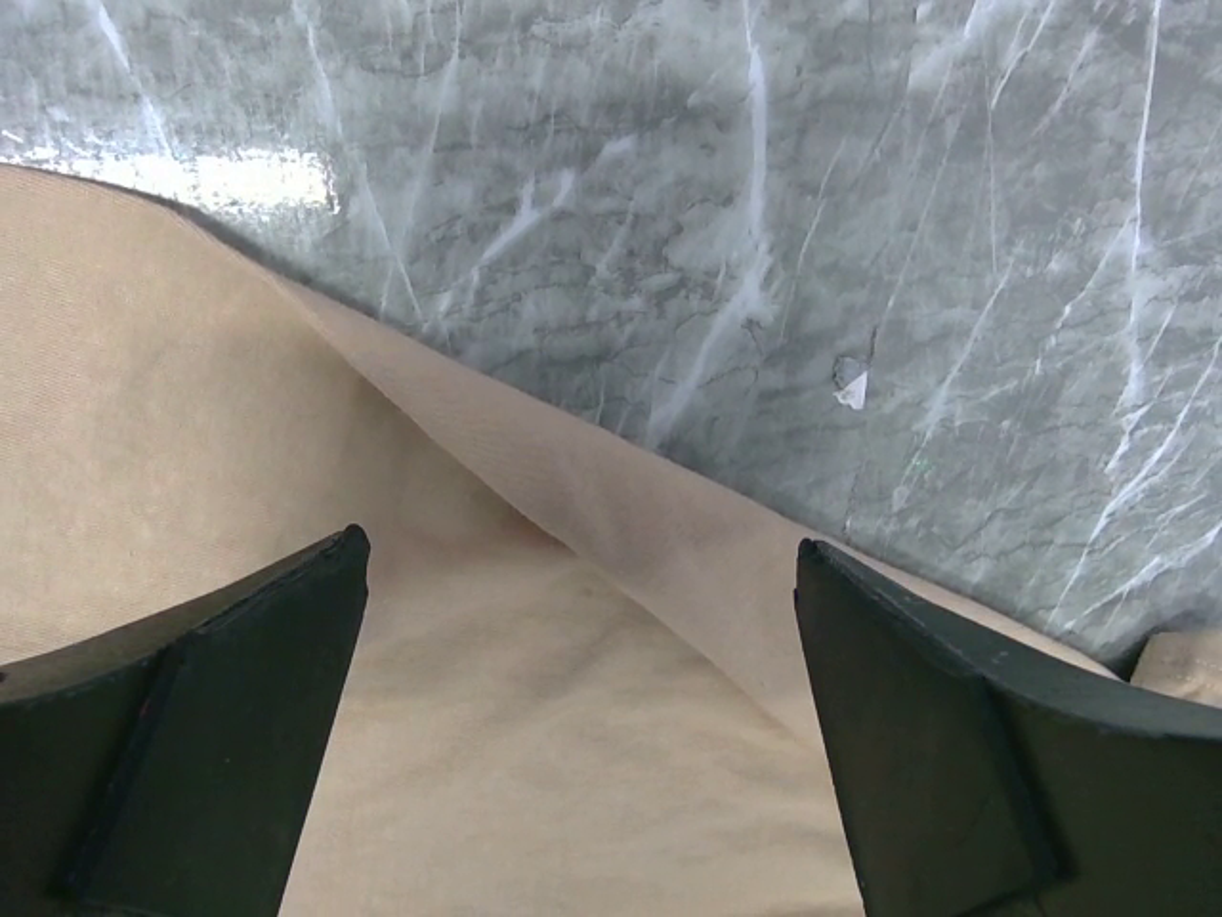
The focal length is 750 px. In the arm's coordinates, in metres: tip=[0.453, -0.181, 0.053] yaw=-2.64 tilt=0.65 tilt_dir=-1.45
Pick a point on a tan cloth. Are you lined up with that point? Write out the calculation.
Tan cloth: at (579, 734)
Where the gripper would land if it went straight down: (547, 500)
Offset right in the picture ≈ 0.010 m
Offset up in the picture ≈ -0.072 m
Picture right, in the arm's axes = (cos(yaw), sin(yaw)) = (cos(-2.64), sin(-2.64)) = (-0.877, -0.481)
Picture up, in the arm's axes = (-sin(yaw), cos(yaw)) = (0.481, -0.877)
Move = offset right × picture right + offset up × picture up = 0.010 × (-0.877, -0.481) + (-0.072) × (0.481, -0.877) = (-0.043, 0.058) m
New position = tip + move = (0.453, -0.181) + (-0.043, 0.058) = (0.410, -0.123) m
Length of the move = √((-0.043)² + 0.058²) = 0.072 m
Lined up (within 0.02 m)? 0.072 ≥ 0.02, so no
